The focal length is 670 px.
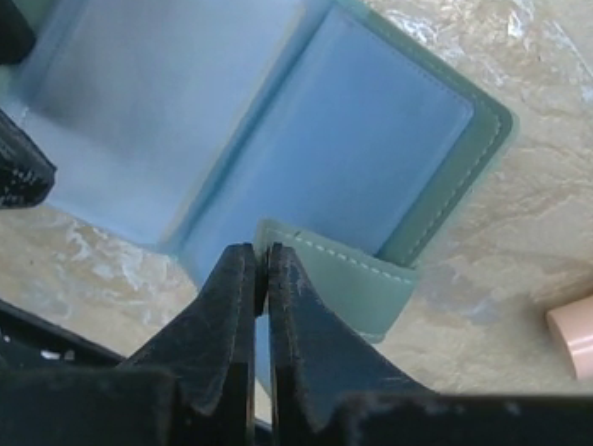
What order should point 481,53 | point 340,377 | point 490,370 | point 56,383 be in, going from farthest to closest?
point 490,370, point 481,53, point 340,377, point 56,383

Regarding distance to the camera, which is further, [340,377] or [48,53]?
[48,53]

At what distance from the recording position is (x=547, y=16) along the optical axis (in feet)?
0.678

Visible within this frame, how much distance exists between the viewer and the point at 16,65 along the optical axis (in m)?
0.185

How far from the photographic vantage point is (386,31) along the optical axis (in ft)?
0.665

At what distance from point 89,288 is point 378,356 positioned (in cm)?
16.5

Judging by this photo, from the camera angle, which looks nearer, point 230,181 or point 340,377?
point 340,377

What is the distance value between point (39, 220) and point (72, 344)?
0.048 metres

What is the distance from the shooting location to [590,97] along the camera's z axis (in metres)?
0.218

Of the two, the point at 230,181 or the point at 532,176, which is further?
the point at 532,176

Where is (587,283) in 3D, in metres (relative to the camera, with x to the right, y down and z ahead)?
(0.104, 0.021, 0.244)

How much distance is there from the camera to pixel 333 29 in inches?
7.36

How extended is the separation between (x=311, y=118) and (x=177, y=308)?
0.296 feet

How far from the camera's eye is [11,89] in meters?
0.187

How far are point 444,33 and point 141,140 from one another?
3.87 inches

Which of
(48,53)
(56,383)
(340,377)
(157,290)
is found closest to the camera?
(56,383)

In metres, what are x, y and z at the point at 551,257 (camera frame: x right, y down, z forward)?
(0.089, 0.012, 0.239)

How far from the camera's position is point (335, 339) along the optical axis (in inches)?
3.70

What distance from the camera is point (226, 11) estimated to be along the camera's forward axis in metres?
0.182

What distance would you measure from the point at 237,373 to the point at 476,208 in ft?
0.541

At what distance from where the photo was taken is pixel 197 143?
19.4 centimetres

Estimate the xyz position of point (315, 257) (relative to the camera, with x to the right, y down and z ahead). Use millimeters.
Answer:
(4, 8, 156)

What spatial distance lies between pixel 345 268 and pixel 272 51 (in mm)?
69
